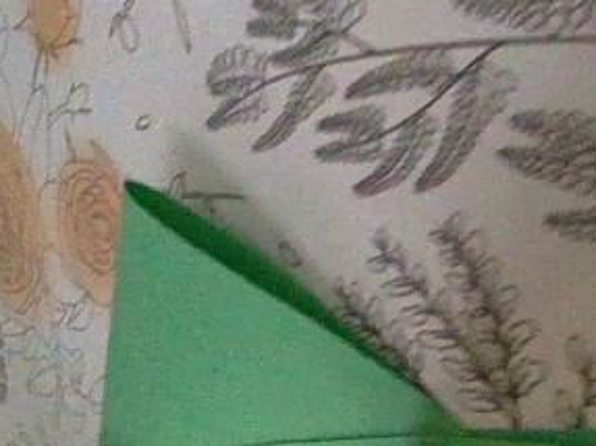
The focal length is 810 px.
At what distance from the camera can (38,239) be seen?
0.541 feet

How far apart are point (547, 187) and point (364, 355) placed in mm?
33

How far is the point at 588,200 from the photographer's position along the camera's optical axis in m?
0.071

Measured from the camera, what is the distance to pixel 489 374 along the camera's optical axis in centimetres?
8.4

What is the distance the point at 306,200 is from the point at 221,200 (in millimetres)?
18

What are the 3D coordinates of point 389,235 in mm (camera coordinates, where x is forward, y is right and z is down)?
(91, 10, 1)

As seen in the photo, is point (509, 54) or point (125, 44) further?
point (125, 44)

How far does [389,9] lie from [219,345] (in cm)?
5.3

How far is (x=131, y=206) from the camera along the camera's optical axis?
11.7 centimetres

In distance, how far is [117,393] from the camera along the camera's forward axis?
0.134m

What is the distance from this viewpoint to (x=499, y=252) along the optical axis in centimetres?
8.0

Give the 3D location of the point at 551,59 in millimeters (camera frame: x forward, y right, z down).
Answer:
(71, 23, -15)

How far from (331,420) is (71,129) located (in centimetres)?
7.4

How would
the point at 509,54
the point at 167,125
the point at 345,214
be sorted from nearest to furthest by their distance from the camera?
the point at 509,54 → the point at 345,214 → the point at 167,125

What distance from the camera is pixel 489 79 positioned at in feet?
0.251

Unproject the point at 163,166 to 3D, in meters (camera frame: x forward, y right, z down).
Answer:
(0.125, -0.020, -0.009)

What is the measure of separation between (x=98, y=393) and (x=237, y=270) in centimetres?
6.3

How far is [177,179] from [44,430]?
86 mm

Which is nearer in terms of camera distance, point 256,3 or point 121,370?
point 256,3

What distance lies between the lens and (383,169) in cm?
9.0

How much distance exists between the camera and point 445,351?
0.289 ft

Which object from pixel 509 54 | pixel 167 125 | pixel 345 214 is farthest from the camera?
pixel 167 125
